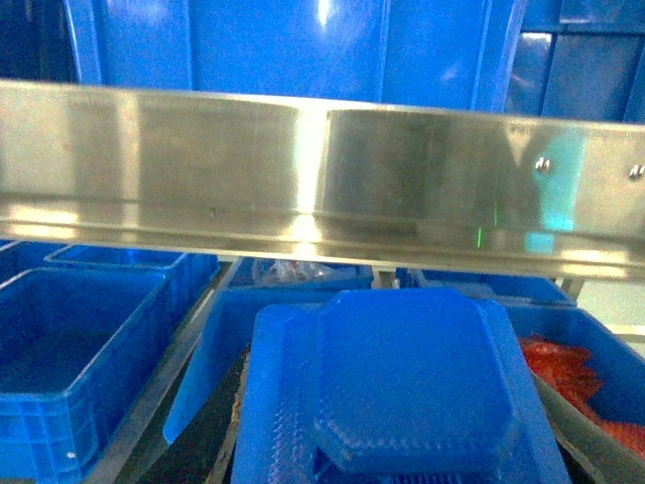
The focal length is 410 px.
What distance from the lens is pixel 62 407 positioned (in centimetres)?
53.6

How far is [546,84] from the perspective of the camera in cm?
64.5

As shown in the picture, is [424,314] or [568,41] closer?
[424,314]

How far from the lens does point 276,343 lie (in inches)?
2.81

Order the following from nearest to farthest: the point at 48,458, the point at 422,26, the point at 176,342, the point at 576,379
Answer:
the point at 422,26, the point at 48,458, the point at 576,379, the point at 176,342

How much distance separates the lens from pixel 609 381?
77.6 cm

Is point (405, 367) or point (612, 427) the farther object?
point (612, 427)

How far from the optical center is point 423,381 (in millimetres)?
64

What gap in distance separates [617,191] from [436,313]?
23.1 cm

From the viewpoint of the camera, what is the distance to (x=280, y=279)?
3.351 ft

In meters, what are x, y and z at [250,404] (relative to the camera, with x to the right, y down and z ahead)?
(-0.013, 0.025, 0.065)

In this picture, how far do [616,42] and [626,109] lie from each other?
0.103m

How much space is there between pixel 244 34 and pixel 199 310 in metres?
0.926

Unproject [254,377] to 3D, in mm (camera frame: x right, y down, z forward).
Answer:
(-13, 21, 69)

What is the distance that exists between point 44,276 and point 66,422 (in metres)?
0.511

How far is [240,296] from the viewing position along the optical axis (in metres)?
0.873

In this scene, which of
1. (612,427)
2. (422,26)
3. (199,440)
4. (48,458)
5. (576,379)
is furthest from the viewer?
(576,379)

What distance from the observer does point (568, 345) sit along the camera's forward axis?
0.893 meters

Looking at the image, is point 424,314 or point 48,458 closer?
point 424,314

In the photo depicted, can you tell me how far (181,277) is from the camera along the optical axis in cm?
103.4

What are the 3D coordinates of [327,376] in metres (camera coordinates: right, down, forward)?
(-0.001, 0.020, 0.064)

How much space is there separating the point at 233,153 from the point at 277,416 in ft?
0.645
